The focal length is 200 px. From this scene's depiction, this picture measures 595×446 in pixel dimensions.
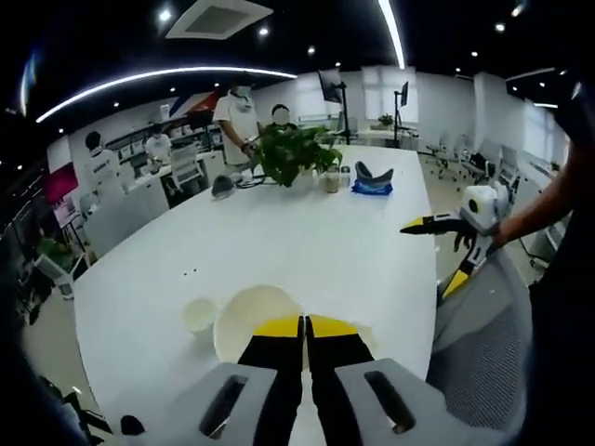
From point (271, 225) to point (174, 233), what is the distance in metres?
0.42

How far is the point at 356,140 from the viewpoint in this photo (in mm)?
3526

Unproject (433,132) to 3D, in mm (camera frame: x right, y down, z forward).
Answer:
(3413, -2338, 3861)

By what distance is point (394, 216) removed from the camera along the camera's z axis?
2.084 ft

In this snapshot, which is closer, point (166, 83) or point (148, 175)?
point (148, 175)

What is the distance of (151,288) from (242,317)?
51.4cm

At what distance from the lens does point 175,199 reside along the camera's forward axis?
2619 mm

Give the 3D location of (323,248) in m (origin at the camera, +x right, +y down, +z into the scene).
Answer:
(0.057, 0.071, 0.532)

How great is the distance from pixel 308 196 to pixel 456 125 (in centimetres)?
522.9

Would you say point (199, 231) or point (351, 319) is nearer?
point (351, 319)

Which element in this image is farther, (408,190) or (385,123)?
(385,123)

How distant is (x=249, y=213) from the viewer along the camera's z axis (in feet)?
2.52

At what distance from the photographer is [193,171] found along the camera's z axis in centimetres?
264.3

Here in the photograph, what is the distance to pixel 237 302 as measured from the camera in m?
0.13

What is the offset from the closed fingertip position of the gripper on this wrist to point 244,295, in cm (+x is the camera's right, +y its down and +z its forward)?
(-4.0, 0.2, 0.8)

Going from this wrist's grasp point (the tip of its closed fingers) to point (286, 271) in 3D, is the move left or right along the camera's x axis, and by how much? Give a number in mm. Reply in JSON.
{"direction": "left", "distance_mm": 35}

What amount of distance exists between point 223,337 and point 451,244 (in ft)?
7.19

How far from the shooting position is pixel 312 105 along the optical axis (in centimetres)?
513.0

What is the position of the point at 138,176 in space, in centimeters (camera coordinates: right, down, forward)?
(-381.3, -108.1, 329.3)

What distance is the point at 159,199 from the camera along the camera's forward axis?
7.223 feet

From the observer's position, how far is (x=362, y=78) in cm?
421.0

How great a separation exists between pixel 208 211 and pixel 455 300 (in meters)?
0.95

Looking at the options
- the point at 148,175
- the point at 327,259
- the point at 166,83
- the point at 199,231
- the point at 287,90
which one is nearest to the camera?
the point at 327,259

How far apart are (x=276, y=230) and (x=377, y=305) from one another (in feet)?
1.29

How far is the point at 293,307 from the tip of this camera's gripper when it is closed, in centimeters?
0.8

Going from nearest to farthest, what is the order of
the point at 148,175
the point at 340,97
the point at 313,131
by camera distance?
1. the point at 313,131
2. the point at 340,97
3. the point at 148,175

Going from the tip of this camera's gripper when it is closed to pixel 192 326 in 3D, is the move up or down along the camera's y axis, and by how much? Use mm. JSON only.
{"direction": "down", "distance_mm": 119}
